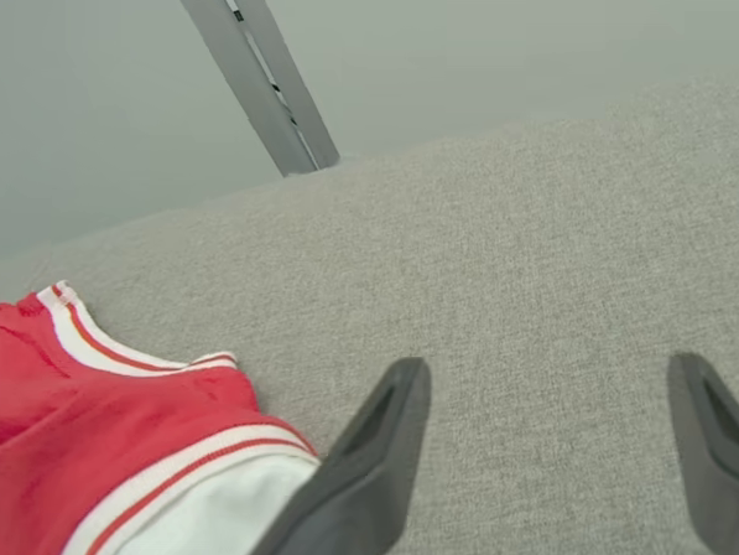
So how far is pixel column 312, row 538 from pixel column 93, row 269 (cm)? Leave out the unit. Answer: 37.2
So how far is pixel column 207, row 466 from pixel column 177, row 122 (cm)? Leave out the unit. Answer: 61.8
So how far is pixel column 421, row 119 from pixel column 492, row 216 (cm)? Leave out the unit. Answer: 44.4
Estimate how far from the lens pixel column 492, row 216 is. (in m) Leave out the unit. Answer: 0.292
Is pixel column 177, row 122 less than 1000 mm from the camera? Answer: yes
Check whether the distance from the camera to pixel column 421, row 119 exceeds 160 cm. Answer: no
